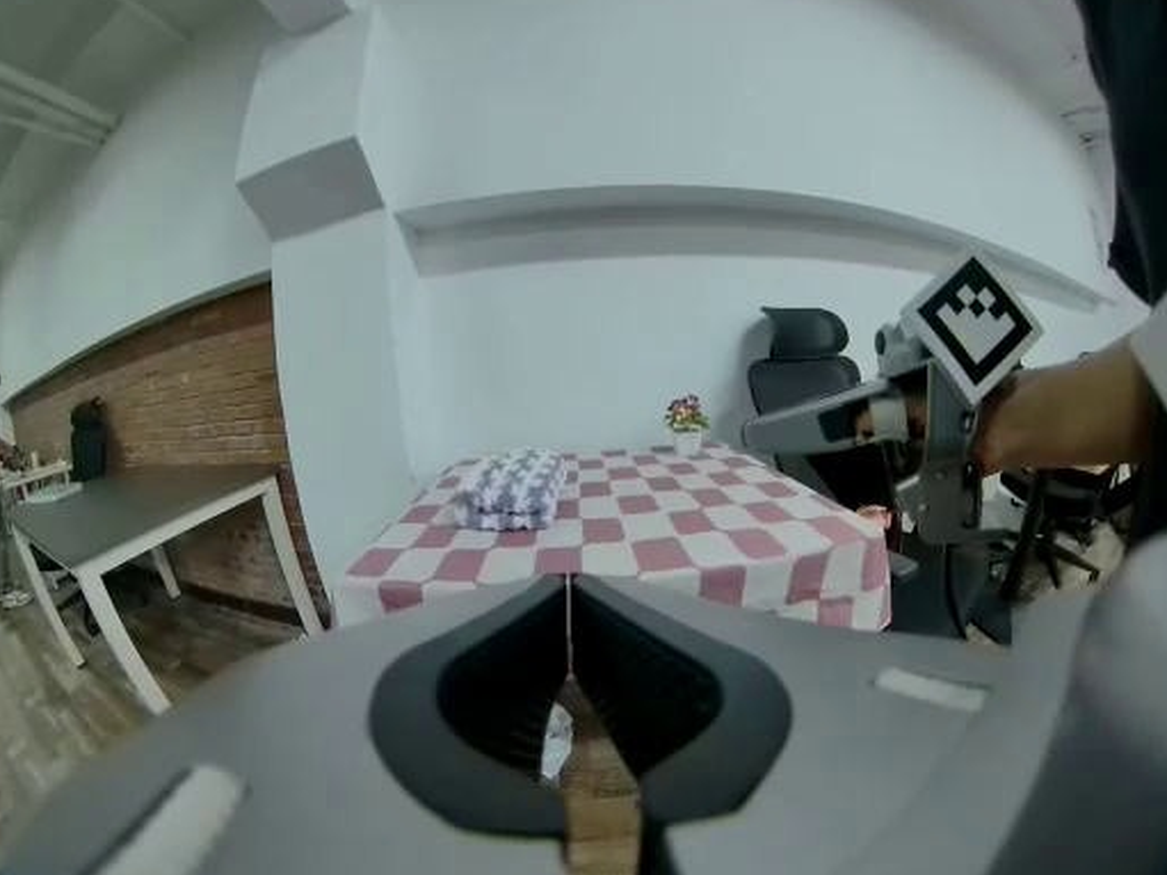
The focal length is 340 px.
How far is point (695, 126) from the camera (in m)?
0.781
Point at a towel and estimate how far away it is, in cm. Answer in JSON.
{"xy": [510, 490], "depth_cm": 56.0}
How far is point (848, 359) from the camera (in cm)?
96.6
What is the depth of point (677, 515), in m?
0.558
